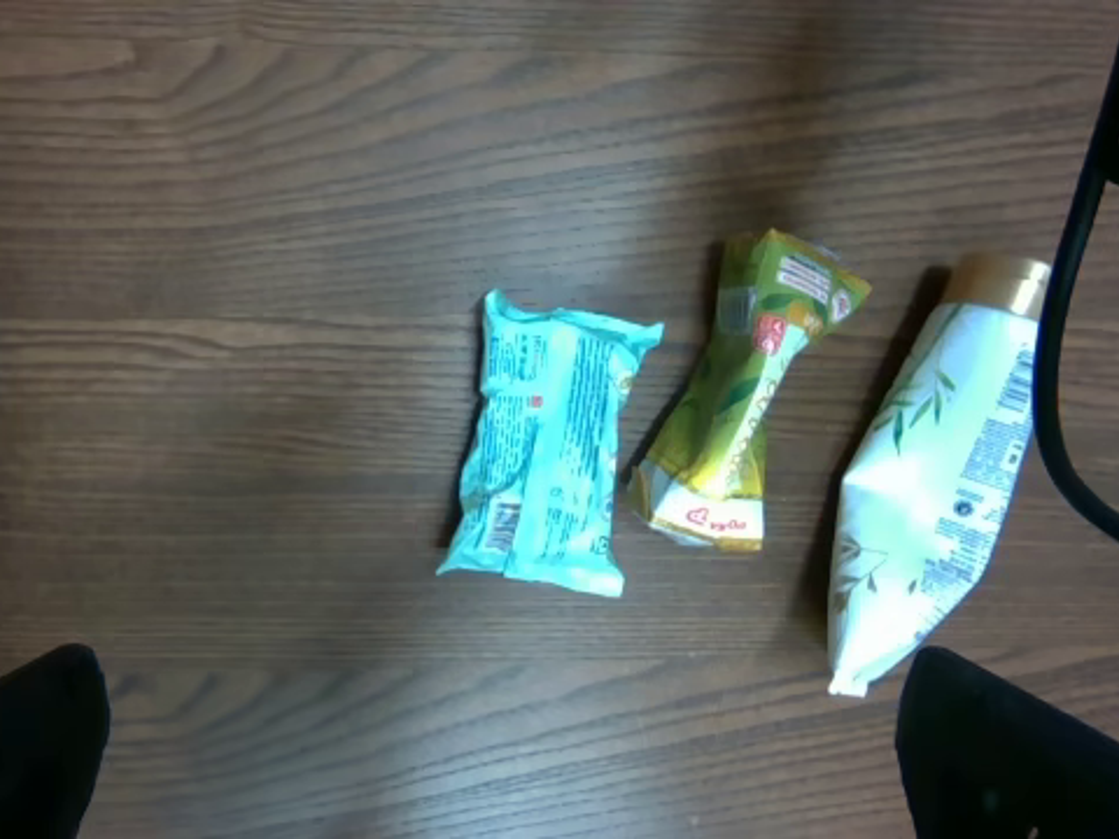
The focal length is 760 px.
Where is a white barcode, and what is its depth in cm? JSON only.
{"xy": [737, 299], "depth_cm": 30.8}
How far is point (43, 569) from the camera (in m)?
0.344
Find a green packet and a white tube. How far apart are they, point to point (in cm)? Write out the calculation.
Green packet: pixel (784, 299), depth ≈ 29.4 cm
White tube: pixel (931, 476), depth ≈ 33.3 cm
Offset in the image plane ≈ 10.8 cm
Depth offset = 33.3 − 29.4 = 3.9 cm
Straight-line distance = √(offset in the image plane² + depth offset²) = √(10.8² + 3.9²) = 11.5 cm
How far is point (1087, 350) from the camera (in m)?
0.371
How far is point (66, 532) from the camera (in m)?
0.344
